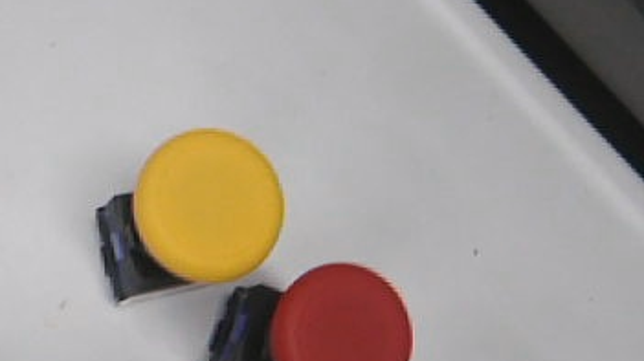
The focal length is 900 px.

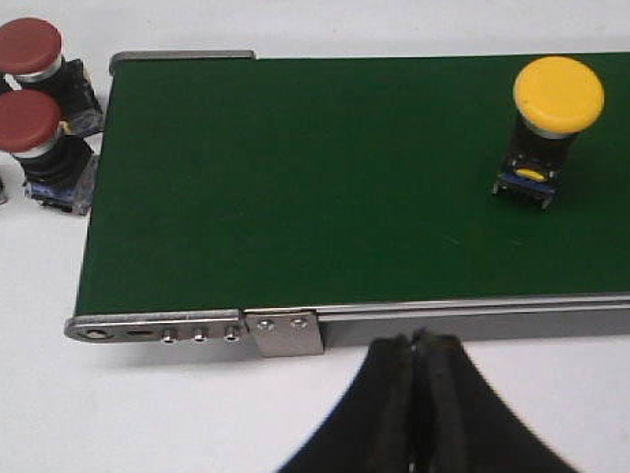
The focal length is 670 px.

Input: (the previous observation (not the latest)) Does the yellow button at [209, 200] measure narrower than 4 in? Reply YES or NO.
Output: YES
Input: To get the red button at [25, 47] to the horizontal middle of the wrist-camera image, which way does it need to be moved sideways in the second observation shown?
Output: right
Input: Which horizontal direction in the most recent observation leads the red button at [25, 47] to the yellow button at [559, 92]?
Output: right
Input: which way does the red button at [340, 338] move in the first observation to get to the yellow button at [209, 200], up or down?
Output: up
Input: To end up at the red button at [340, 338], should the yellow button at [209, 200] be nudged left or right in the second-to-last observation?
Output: right
